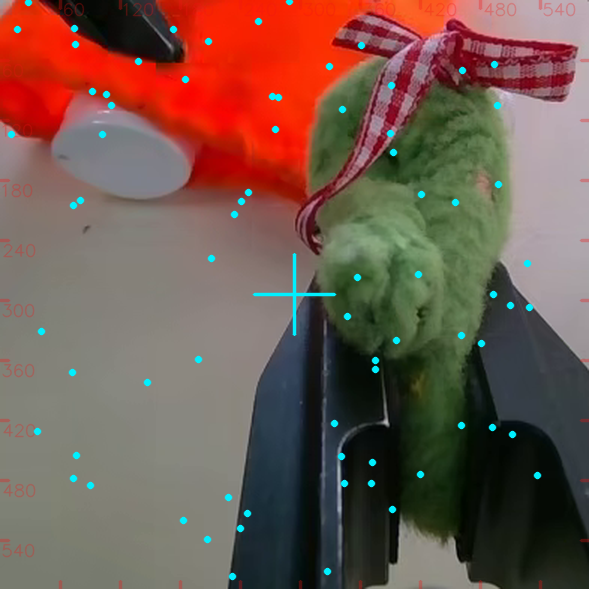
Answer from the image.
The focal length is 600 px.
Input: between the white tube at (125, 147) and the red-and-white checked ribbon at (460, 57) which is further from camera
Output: The white tube.
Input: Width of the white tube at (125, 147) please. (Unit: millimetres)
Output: 39 millimetres.
